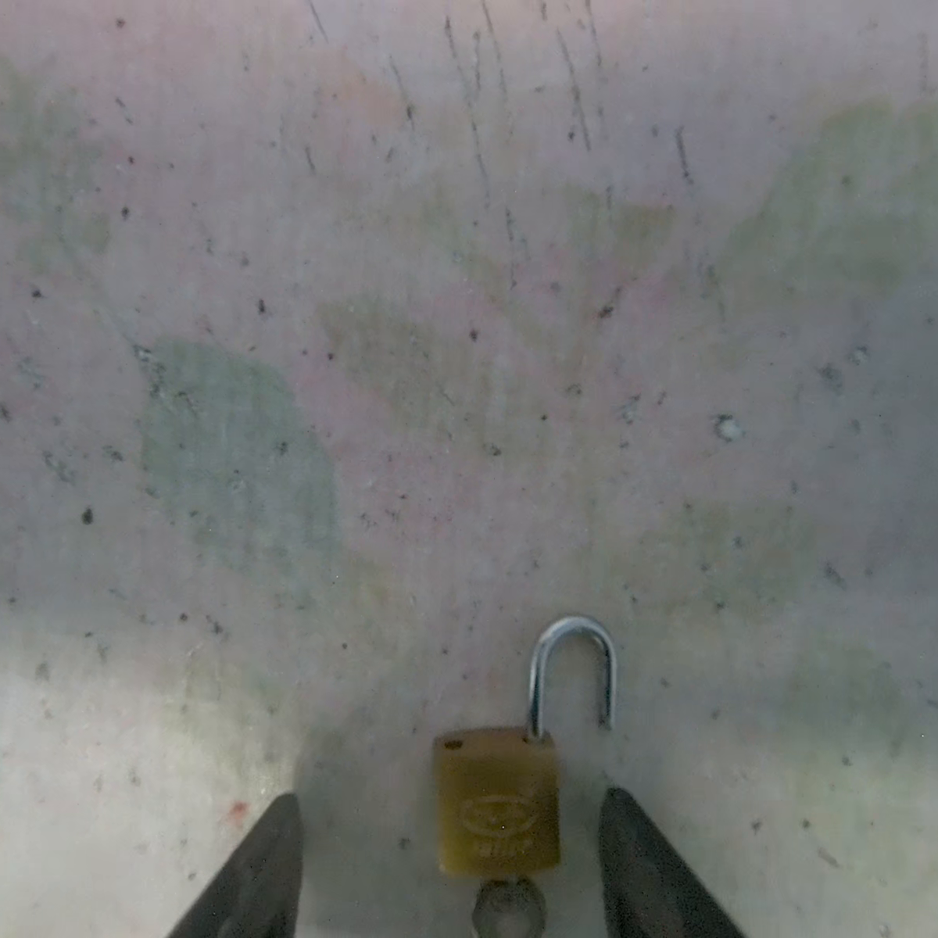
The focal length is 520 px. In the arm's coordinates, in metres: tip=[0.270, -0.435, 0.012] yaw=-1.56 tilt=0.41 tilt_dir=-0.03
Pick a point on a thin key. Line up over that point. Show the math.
Thin key: pixel (510, 900)
Where the gripper would land: (441, 818)
Error right in the picture ~ 0.012 m
Error up in the picture ~ -0.013 m
Picture right, in the arm's axes = (cos(yaw), sin(yaw)) = (cos(-1.56), sin(-1.56)) = (0.011, -1.000)
Picture up, in the arm's axes = (-sin(yaw), cos(yaw)) = (1.000, 0.011)
Move = error right * picture right + error up * picture up = 0.012 * (0.011, -1.000) + (-0.013) * (1.000, 0.011) = (-0.013, -0.012) m
New position = tip + move = (0.270, -0.435) + (-0.013, -0.012) = (0.257, -0.447) m
Distance to move = sqrt((-0.013)**2 + (-0.012)**2) = 0.018 m
Lined up before moving (within 0.02 m)? 0.018 < 0.02, so yes
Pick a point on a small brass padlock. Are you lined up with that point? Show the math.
Small brass padlock: pixel (495, 767)
Where the gripper would land: (441, 818)
Error right in the picture ~ 0.009 m
Error up in the picture ~ 0.011 m
Picture right, in the arm's axes = (cos(yaw), sin(yaw)) = (cos(-1.56), sin(-1.56)) = (0.011, -1.000)
Picture up, in the arm's axes = (-sin(yaw), cos(yaw)) = (1.000, 0.011)
Move = error right * picture right + error up * picture up = 0.009 * (0.011, -1.000) + 0.011 * (1.000, 0.011) = (0.011, -0.009) m
New position = tip + move = (0.270, -0.435) + (0.011, -0.009) = (0.281, -0.444) m
Distance to move = sqrt(0.011**2 + (-0.009)**2) = 0.014 m
Lined up (within 0.02 m)? 0.014 < 0.02, so yes
